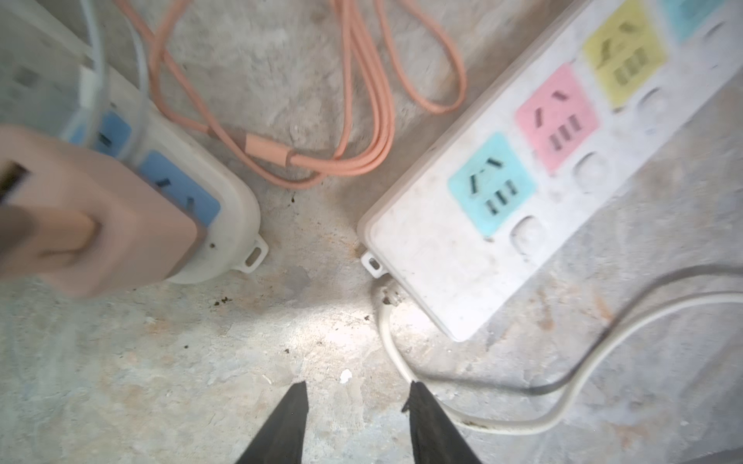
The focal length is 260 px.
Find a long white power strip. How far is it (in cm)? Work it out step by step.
Pixel: (628, 65)
Endpoints: (498, 79), (614, 194)
Size in pixels = √((614 − 498)² + (194 − 79)²) = 163 px
True size ≈ 8.1 cm
Depth = focal length × true size / size in pixels = 260 × 8.1 / 163 = 12.9 cm
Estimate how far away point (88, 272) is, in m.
0.07
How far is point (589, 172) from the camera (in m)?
0.13
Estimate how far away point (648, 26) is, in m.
0.12
